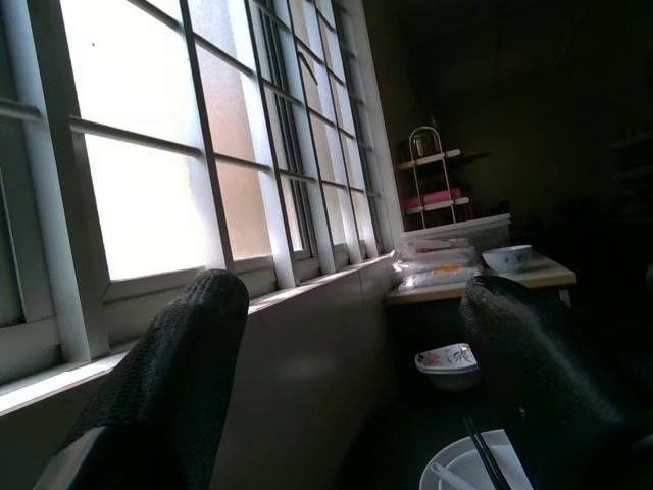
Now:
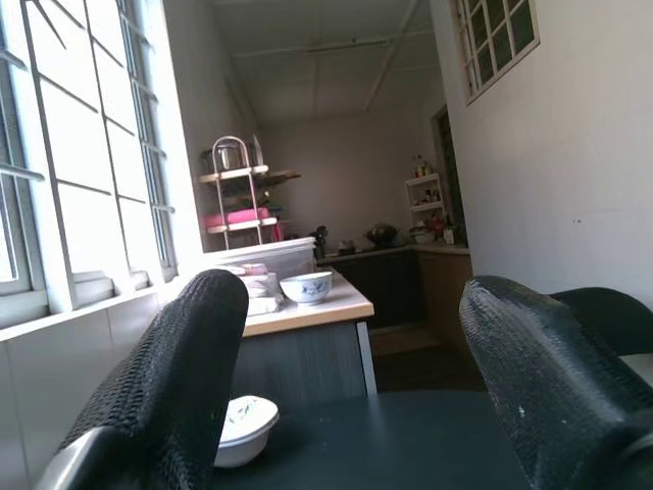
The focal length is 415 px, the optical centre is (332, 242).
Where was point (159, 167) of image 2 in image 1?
[367, 160]
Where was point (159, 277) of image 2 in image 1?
[375, 250]
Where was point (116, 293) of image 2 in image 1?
[351, 262]
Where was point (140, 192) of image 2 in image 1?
[361, 183]
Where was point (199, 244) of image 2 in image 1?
[401, 223]
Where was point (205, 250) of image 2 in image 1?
[406, 229]
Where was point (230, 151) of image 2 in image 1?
[423, 140]
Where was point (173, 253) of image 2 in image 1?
[380, 231]
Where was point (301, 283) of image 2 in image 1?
[503, 254]
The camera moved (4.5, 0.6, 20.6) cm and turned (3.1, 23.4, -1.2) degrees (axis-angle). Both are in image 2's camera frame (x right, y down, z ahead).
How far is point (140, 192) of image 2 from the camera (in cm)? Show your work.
In image 1: (361, 183)
Lens distortion: small
Corrected for the turn = (361, 183) rotated by (-3.1, -23.4, 1.2) degrees = (187, 202)
Parallax in x = 187 − 140 = 47 px
Pixels from centre = 187 − 332 = -145 px
Depth = (focal length × move right − pixels from centre × move ahead) ÷ parallax = (415 × 4.5 − (-145) × 20.6) ÷ 47 = (1867.5 − (-2987)) ÷ 47 = 4854.5 ÷ 47 = 103.3 cm
